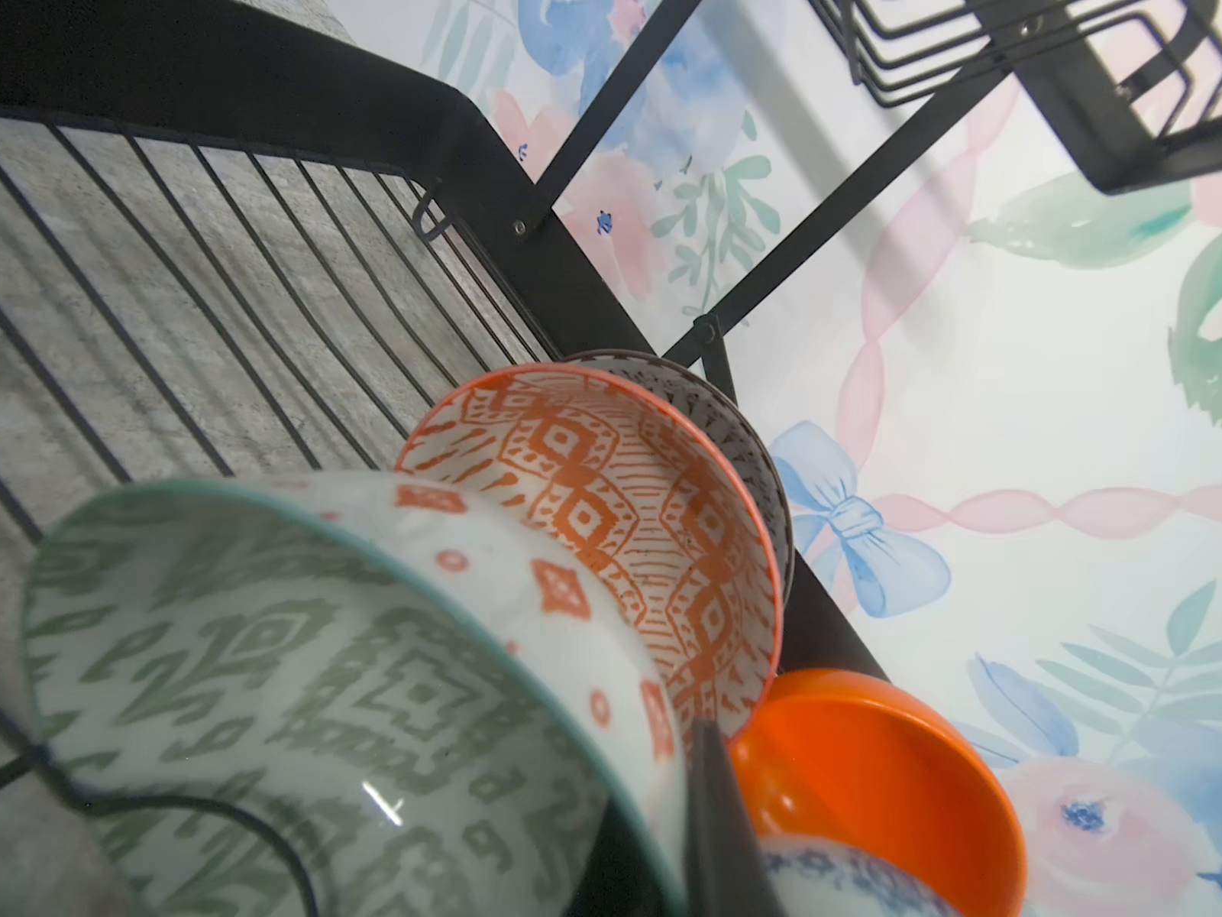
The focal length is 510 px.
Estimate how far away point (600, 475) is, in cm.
17.4
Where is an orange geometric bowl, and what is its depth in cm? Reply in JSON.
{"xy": [614, 507], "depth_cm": 17.8}
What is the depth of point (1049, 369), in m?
0.278
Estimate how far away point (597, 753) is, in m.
0.062
